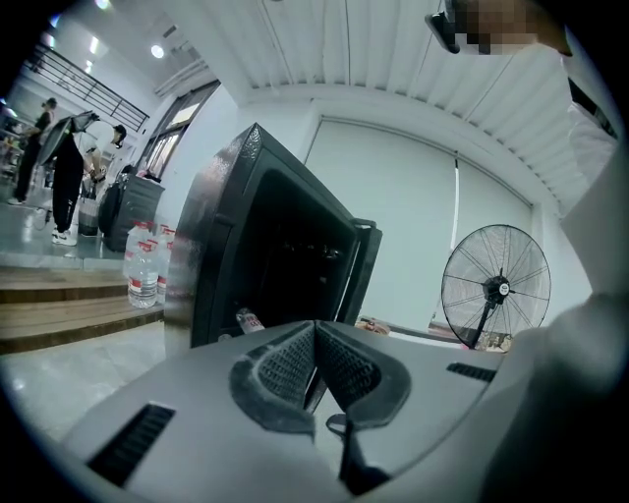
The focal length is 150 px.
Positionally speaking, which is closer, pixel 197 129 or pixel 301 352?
pixel 301 352

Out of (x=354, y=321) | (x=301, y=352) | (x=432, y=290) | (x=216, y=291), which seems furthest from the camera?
(x=432, y=290)

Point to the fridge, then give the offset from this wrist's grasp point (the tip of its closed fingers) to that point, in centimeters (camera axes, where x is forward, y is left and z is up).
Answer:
(265, 256), offset (47.3, 20.4, 2.0)

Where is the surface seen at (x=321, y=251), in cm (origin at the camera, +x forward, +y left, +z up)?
(50.2, -2.4, -0.8)

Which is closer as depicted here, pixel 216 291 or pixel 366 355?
pixel 366 355

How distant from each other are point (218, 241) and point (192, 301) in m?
0.08

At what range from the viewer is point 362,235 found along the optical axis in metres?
0.49

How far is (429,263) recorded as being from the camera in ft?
4.72

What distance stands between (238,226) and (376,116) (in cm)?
246.4

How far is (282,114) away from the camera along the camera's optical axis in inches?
63.81

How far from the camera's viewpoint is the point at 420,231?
148.0 cm

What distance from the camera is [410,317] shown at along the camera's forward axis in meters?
1.43

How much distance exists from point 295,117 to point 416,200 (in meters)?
1.86

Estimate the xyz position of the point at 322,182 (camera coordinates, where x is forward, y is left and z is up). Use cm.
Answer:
(167.7, -9.6, 78.8)

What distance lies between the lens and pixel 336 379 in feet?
0.25

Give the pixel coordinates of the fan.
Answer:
(494,287)

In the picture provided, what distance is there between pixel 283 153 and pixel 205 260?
184 millimetres

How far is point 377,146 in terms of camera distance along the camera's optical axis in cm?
164.5

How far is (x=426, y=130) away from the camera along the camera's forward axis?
1.47 meters
